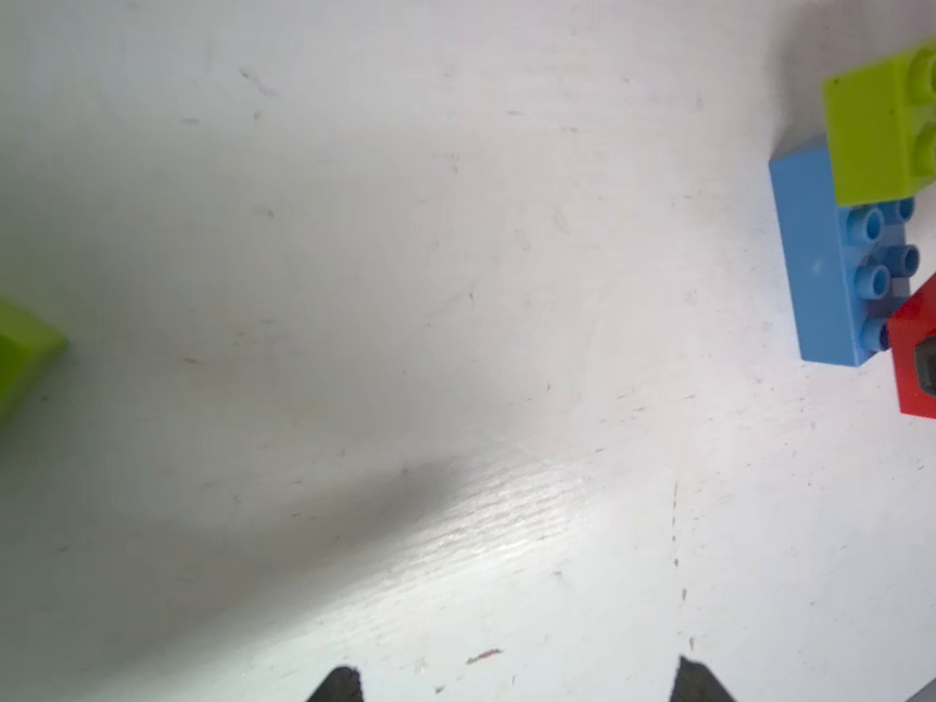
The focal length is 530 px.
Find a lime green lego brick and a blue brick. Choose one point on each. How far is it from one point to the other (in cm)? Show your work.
Lime green lego brick: pixel (907, 127), depth ≈ 13.0 cm
Blue brick: pixel (850, 258), depth ≈ 15.4 cm
Gap across the image ≈ 2.5 cm
Depth gap = 15.4 - 13.0 = 2.4 cm
Distance = √(gap across the image² + depth gap²) = √(2.5² + 2.4²) = 3.5 cm
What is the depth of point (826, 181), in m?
0.147
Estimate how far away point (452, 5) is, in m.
0.112
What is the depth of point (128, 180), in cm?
9.3
